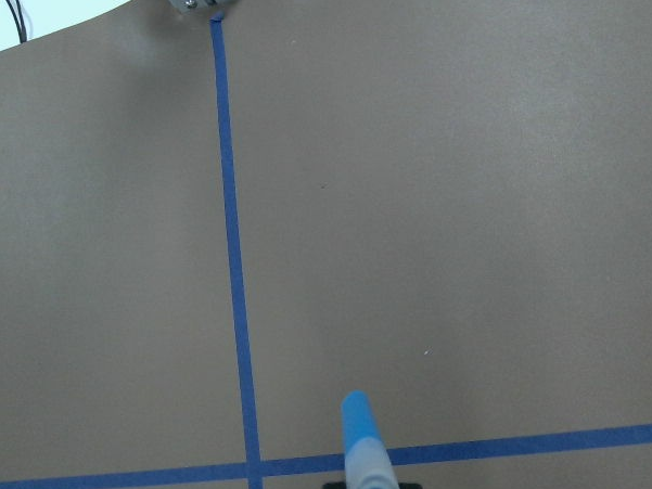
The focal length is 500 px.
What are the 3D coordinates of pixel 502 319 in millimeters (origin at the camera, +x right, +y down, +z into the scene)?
(111, 47, 313)

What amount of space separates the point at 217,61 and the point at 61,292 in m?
0.23

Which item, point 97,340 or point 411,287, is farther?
point 97,340

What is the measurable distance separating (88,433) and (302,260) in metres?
0.21

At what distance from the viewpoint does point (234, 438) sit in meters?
0.34

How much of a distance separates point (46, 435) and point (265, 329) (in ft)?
0.64

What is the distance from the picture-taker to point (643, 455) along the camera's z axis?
277 mm

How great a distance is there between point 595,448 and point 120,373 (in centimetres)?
32.2

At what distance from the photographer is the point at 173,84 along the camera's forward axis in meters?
0.42

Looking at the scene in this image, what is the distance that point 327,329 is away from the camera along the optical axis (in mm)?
342

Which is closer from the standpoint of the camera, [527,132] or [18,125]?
[527,132]

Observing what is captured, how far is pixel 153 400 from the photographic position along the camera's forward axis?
36.6cm

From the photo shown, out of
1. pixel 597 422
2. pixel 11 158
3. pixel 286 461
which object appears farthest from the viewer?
pixel 11 158

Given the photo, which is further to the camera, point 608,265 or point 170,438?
point 170,438

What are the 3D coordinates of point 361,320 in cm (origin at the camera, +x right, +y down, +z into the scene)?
(2.4, 5.1, 33.7)

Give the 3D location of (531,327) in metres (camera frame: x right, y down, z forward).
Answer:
(0.126, 0.051, 0.307)

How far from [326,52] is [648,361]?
11.97 inches

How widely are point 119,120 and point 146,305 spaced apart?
0.17 m

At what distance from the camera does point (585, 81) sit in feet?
1.08

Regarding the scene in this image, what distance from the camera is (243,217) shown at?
37.9 cm

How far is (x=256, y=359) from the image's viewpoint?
35.1 cm

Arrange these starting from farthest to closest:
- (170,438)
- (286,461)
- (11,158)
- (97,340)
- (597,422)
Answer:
(11,158) → (97,340) → (170,438) → (286,461) → (597,422)

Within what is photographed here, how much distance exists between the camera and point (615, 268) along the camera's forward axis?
0.30 meters
